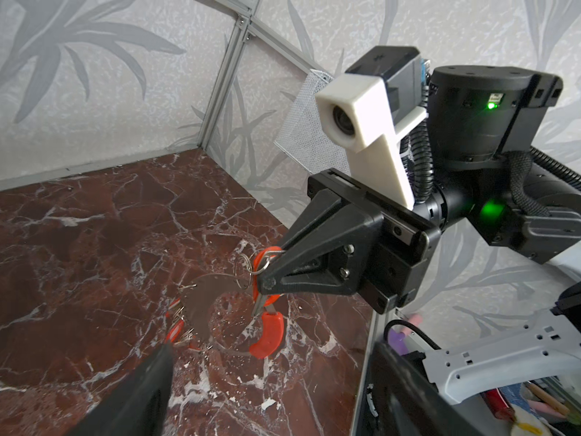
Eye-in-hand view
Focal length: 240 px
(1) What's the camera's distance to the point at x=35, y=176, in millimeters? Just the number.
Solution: 426
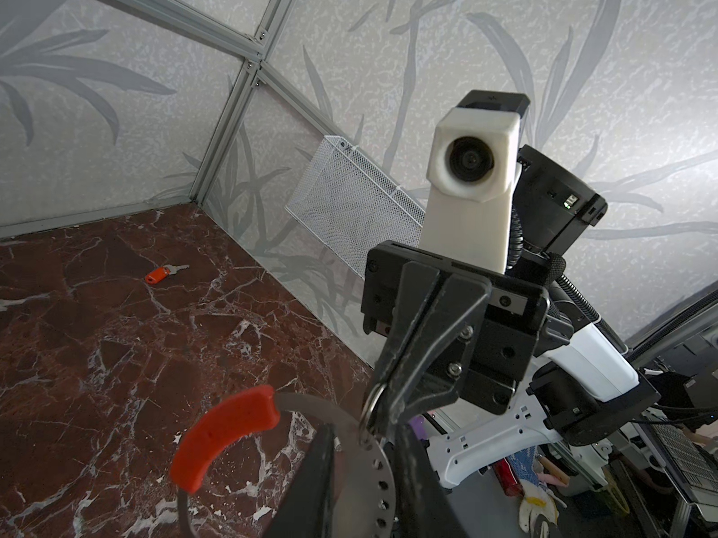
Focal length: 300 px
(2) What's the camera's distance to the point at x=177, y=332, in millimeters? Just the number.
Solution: 545
